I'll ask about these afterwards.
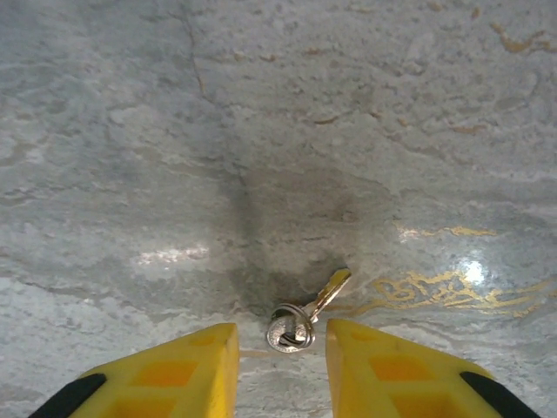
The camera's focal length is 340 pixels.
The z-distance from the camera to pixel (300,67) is 8.3 centimetres.
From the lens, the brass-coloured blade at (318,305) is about 10.2 centimetres away.
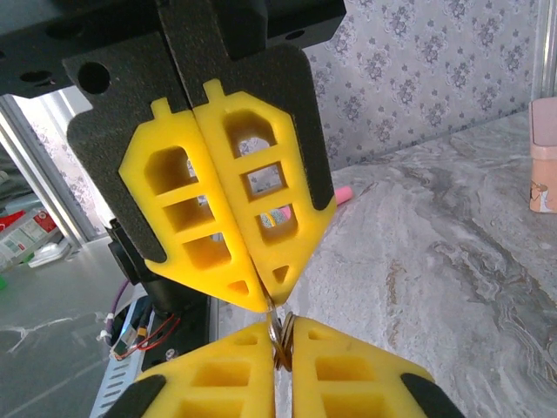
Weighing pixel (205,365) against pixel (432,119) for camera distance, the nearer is pixel (205,365).
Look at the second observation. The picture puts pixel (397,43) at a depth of 62.8 centimetres.
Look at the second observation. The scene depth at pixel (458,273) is 35.4 centimetres.
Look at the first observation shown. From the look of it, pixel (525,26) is 7.7 centimetres from the camera.
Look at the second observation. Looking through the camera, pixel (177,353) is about 35.1 centimetres away.
